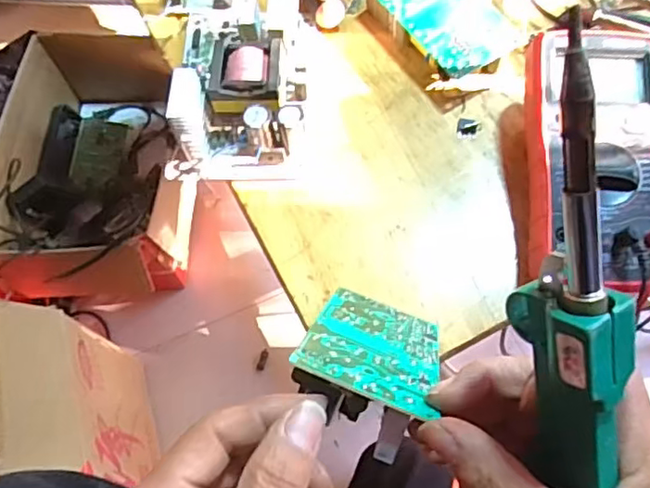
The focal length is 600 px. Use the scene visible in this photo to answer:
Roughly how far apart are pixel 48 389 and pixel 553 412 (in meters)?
0.564

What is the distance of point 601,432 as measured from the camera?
22.1cm

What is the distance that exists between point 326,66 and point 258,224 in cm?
14.7

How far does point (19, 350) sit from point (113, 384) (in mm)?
177

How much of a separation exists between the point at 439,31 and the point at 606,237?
20.9cm

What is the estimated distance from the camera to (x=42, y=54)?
1028mm

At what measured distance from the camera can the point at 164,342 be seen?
3.266ft

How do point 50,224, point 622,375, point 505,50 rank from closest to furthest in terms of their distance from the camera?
1. point 622,375
2. point 505,50
3. point 50,224

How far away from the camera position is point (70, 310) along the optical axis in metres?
1.011

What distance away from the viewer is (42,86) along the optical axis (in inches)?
40.77

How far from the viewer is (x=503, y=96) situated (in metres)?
0.477

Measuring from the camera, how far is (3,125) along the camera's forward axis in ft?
3.083

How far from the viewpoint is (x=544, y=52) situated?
0.405 meters

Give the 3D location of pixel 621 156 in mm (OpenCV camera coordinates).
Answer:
(197, -58, 388)

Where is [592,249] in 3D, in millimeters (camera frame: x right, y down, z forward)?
(90, 2, 198)

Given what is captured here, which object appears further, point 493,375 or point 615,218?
point 615,218

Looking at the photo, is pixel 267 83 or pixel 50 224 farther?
pixel 50 224

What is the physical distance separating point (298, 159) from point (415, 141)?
9.3cm

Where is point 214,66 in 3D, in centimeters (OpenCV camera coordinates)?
(-8.0, -13.1, 44.8)

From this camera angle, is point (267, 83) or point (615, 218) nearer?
point (615, 218)

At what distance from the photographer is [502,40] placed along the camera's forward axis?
0.465 m

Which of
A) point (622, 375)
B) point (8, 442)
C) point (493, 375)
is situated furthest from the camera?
point (8, 442)
